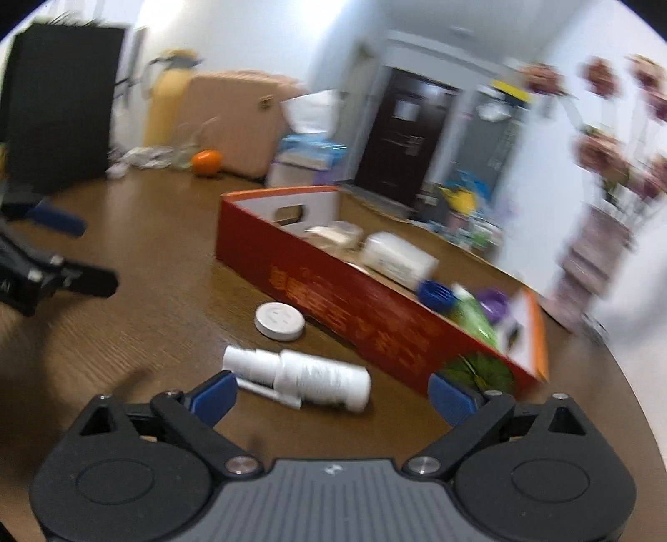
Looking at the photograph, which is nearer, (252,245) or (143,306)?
(143,306)

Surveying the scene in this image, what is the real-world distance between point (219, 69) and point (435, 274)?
11.118 ft

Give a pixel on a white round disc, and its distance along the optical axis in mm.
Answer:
(278, 321), 251 mm

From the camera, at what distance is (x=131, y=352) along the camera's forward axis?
0.608 feet

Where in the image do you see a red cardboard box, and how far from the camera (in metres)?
(334, 292), 0.249 metres

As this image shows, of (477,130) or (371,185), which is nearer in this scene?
(477,130)

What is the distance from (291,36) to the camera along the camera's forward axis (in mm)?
2106

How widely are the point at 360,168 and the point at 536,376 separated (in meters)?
4.912

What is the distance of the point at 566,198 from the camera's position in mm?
1051

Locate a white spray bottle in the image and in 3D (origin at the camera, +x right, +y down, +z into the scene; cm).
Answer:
(309, 377), at (-1.6, 4.8, 19.1)

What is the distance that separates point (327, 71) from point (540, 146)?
2158mm

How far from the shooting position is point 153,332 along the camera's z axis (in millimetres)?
208

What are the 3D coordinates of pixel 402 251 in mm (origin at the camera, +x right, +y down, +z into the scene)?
(89, -65, 395)

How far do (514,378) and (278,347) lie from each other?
181 mm

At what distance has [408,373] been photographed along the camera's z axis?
23.8 cm

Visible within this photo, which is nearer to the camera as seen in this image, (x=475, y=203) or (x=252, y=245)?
(x=252, y=245)

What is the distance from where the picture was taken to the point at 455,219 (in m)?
2.503

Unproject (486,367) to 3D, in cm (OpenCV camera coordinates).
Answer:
(10.9, 4.8, 20.0)

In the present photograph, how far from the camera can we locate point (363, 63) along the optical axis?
3136mm

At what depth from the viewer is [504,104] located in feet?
7.204
